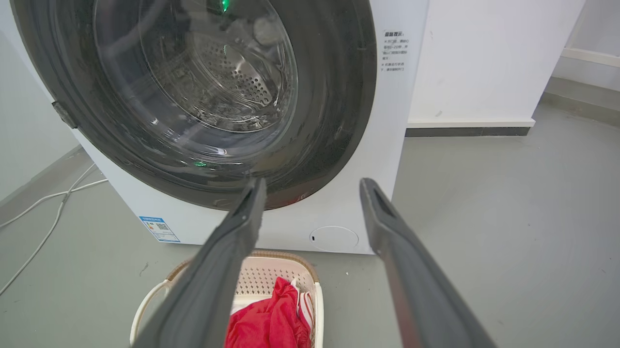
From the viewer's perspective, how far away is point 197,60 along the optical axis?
0.391 m

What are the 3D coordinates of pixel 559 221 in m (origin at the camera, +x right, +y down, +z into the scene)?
(0.703, 0.142, 0.636)

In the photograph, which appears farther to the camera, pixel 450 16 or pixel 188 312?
pixel 450 16

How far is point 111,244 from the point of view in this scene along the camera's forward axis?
0.739 meters

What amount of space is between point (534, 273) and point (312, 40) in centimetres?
71.4

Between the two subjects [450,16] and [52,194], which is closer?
[450,16]

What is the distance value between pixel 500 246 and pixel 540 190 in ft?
0.970

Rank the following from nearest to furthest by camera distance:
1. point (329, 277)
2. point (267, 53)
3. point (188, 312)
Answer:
point (188, 312) < point (267, 53) < point (329, 277)

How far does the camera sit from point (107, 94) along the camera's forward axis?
376 mm

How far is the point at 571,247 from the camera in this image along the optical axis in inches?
22.71

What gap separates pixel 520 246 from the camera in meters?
0.596

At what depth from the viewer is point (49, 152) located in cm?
108.4

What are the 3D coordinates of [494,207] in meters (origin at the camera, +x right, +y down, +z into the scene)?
(0.555, 0.108, 0.700)

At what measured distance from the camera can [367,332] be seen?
1.608 ft

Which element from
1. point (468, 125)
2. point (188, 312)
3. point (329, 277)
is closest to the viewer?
point (188, 312)

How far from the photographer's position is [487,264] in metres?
0.573

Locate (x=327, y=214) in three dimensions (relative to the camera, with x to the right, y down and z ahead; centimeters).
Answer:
(4.1, 9.4, 51.8)

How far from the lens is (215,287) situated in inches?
2.68

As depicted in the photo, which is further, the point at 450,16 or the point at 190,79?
the point at 450,16

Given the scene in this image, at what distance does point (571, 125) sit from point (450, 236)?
89.2 centimetres

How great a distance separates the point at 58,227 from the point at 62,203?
0.483ft

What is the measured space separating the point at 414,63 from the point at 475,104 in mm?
779

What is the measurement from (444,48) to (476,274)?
2.296 feet
